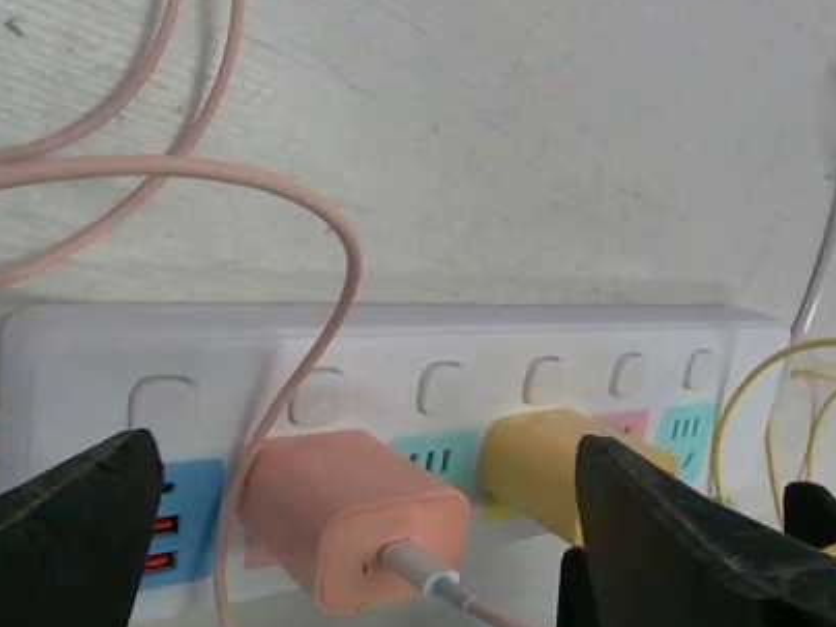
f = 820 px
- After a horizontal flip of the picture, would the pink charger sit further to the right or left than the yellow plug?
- right
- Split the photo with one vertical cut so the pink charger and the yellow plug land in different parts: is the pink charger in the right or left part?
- left
